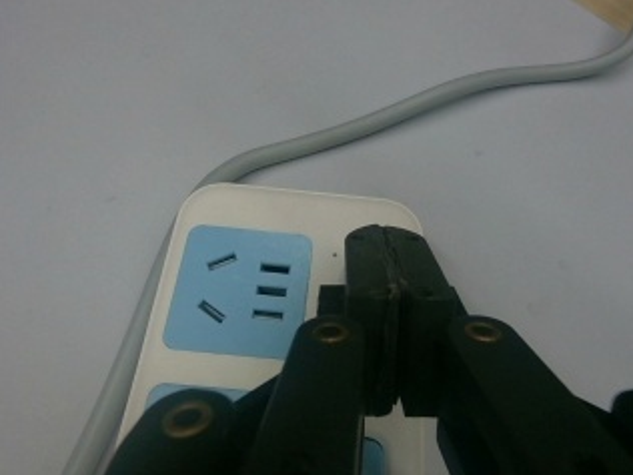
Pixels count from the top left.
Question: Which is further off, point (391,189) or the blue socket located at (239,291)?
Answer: point (391,189)

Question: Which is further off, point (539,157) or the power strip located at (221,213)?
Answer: point (539,157)

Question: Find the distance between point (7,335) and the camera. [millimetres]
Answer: ~138 millimetres

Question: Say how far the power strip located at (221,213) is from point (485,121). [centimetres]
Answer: ~11.3 centimetres

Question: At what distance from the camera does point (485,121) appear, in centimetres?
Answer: ~17.0 centimetres

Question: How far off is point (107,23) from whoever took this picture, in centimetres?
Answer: ~19.1 centimetres

